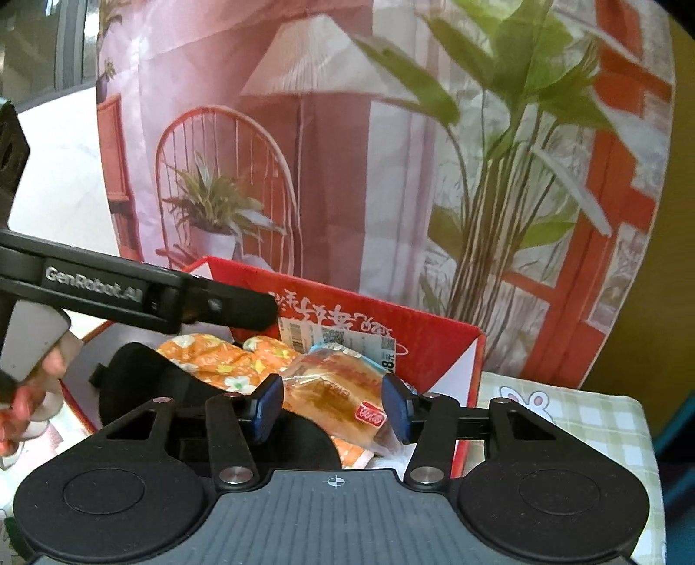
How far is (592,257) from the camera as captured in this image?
31.1 cm

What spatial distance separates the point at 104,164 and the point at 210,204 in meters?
0.52

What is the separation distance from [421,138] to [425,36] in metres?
0.14

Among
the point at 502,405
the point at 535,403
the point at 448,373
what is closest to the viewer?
the point at 502,405

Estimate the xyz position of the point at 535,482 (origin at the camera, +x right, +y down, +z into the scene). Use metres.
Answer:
(0.040, 0.035, 0.046)

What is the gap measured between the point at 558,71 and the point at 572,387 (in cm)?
44.6

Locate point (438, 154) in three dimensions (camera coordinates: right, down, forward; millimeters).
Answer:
(134, -186, 362)

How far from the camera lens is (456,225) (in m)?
0.40

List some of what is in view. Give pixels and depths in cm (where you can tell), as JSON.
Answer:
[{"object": "packet", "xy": [334, 386]}, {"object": "box", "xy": [439, 343], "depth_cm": 27.6}]

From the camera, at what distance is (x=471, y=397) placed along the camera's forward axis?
196 millimetres

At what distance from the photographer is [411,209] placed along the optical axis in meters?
0.42

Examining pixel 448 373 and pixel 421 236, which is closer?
pixel 448 373

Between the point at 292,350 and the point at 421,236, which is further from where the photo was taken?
the point at 421,236

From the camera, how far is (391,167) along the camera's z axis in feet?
1.32

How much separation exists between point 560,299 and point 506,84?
0.28m

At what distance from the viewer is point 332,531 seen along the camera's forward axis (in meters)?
0.04

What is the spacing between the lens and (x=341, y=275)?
533 mm

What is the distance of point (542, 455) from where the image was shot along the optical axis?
5.5cm
